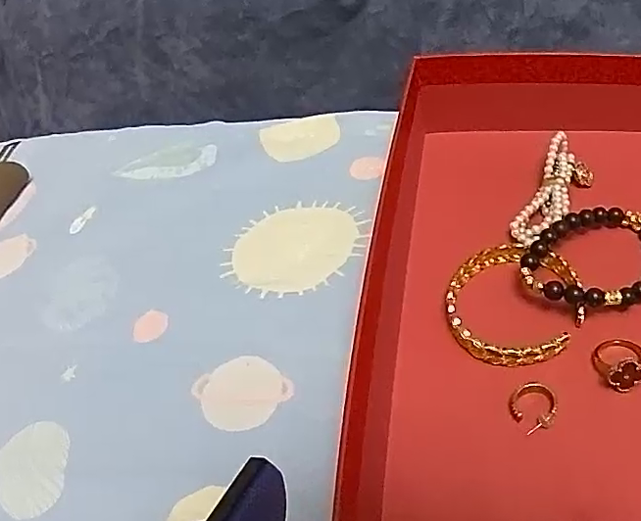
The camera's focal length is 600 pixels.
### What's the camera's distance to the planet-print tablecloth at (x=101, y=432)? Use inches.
9.5

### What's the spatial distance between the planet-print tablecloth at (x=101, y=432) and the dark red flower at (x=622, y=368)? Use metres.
0.212

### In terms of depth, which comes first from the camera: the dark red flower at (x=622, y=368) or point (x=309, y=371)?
dark red flower at (x=622, y=368)

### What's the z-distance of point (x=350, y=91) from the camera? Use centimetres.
78.8

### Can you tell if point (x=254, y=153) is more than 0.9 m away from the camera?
No

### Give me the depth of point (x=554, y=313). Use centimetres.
22.9

